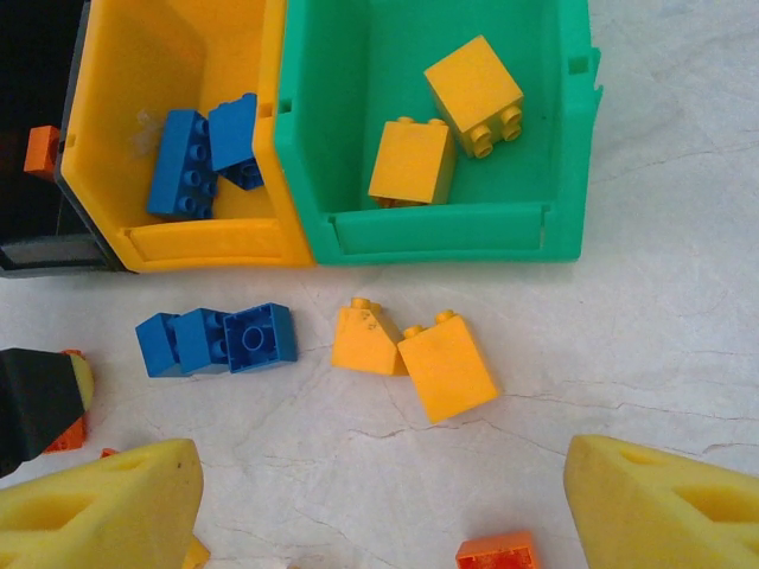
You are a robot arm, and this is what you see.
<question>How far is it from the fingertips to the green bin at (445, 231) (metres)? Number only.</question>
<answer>0.127</answer>
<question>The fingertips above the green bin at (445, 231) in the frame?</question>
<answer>no</answer>
